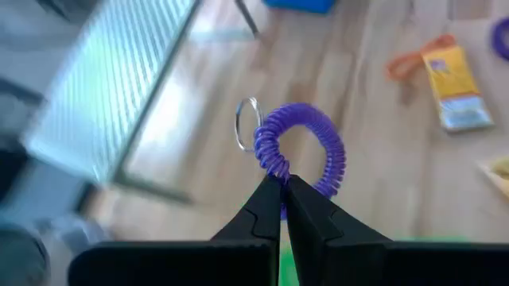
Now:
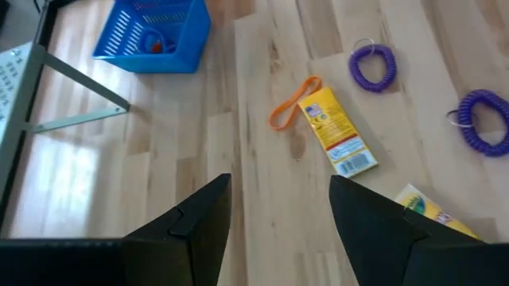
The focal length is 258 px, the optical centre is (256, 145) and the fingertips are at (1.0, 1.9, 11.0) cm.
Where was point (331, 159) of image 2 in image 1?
[442, 110]
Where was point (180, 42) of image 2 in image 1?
out of view
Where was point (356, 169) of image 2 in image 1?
[466, 123]
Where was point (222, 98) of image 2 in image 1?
[346, 40]
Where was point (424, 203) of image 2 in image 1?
out of view
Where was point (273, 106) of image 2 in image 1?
[395, 55]
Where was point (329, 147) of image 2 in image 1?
[444, 99]
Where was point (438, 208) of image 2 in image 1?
out of view
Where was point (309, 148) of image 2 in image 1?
[420, 98]
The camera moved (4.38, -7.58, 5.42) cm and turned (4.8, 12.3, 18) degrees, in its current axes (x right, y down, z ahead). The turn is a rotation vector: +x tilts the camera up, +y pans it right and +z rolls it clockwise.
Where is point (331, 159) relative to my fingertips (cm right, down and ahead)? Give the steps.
Same point in image 1: (442, 110)
Lens distortion: small
Corrected for the turn = (442, 110) rotated by (-4.8, -12.3, -18) degrees = (353, 93)
Disparity in y = 93 − 159 = -66 px
Pixels from centre = 93 − 145 = -52 px
Depth = (focal length × move down − pixels from centre × move ahead) ÷ disparity = (258 × (-7.58) − (-52) × 5.42) ÷ (-66) = (-1955.64 − (-281.84)) ÷ (-66) = -1673.8 ÷ (-66) = 25.4 cm
Right of the camera = (x − centre x) × depth ÷ focal length = (331 − 256) × 25.4 ÷ 258 = 7.4 cm
Down from the camera = (y − centre y) × depth ÷ focal length = (159 − 145) × 25.4 ÷ 258 = 1.4 cm
Offset = (right, down, depth) − fingertips = (7.4, 1.4, 25.4) − (1.0, 1.9, 11.0) = (6.4, -0.5, 14.4) cm
Between the fingers? no
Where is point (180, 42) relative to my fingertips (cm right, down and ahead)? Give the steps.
Same point in image 1: out of view, so can't triangulate
Depth by eye ≈ 31.0 cm
Right of the camera = (x − centre x) × depth ÷ focal length = (180 − 256) × 31.0 ÷ 258 = -9.1 cm
Down from the camera = (y − centre y) × depth ÷ focal length = (42 − 145) × 31.0 ÷ 258 = -12.4 cm
Offset = (right, down, depth) − fingertips = (-9.1, -12.4, 31.0) − (1.0, 1.9, 11.0) = (-10.1, -14.3, 20.0) cm
Between the fingers? no
